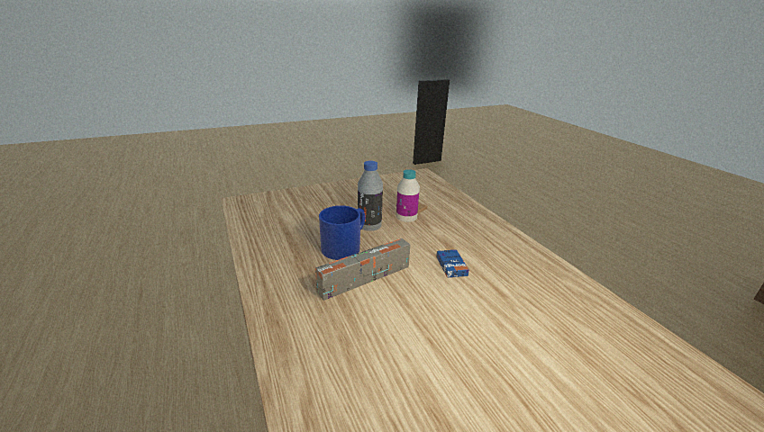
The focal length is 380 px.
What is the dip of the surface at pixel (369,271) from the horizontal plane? about 90 degrees
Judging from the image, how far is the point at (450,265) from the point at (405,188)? about 9in
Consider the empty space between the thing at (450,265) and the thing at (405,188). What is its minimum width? about 6in
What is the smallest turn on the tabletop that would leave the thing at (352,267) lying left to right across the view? about 34 degrees
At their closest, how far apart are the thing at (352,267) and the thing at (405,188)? about 7in
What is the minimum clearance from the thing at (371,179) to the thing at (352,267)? about 5in
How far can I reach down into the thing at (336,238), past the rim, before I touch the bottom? about 3in
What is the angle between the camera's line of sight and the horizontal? about 28 degrees
